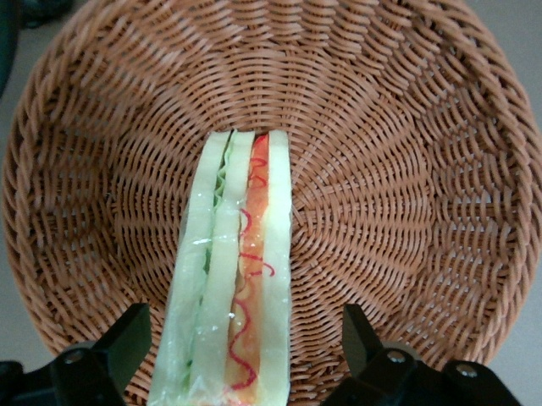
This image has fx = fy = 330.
How much further away from here is the point at (342, 373) than the point at (80, 343)? A rough figure will do. Reply in plain English. Just about 67 mm.
For the log: distance between the point at (472, 38) and the point at (280, 249)? A rough figure will do. Reply in plain English. About 143 mm, straight-line.
From the camera, how far is the point at (107, 230)? A rough figure will do. Reply in plain English. The depth is 219 mm.
How far does the camera sit from the point at (410, 297)? A rough figure will do. Reply in plain English. About 226 mm from the camera.
Give me the depth of the point at (68, 201). A rough figure will do. Reply in plain English. I'd say 196 mm.
What's the distance to the point at (472, 38) from the camera position? A rough figure will do. Reply in plain English. 164 mm from the camera.
how far away is the point at (80, 343) from the point at (410, 297)
A rough figure will do. Reply in plain English. approx 200 mm
